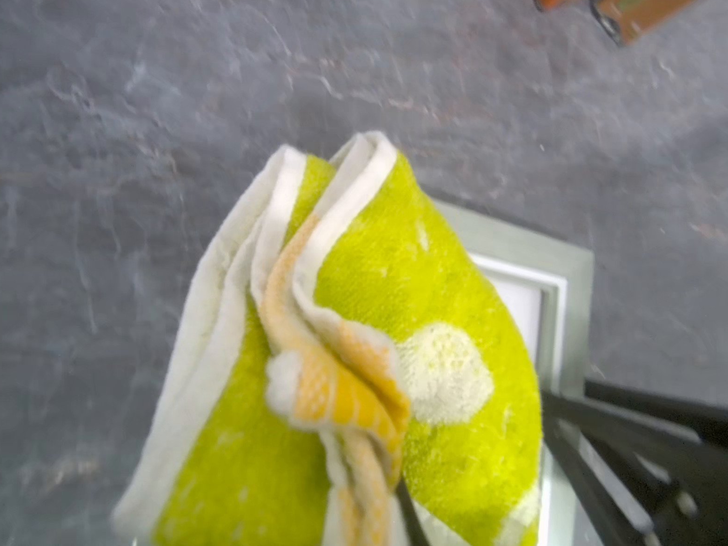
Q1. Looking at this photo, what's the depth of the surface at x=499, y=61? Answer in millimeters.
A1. 180 mm

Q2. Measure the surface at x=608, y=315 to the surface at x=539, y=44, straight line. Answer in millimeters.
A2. 169 mm

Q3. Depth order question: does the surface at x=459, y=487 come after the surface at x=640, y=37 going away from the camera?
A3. No

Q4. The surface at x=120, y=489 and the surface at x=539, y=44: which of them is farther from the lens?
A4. The surface at x=539, y=44

